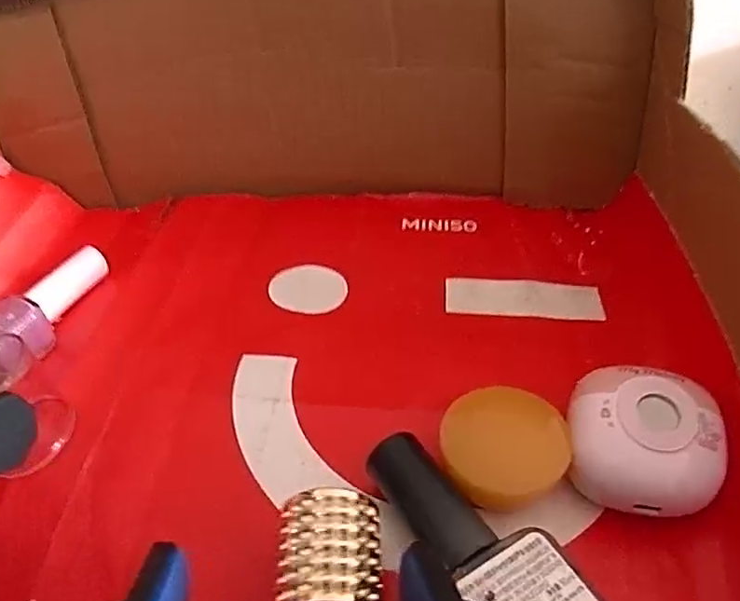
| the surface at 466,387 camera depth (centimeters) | 19.0 |
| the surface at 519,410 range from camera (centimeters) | 15.7 |
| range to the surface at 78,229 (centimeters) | 28.9 |
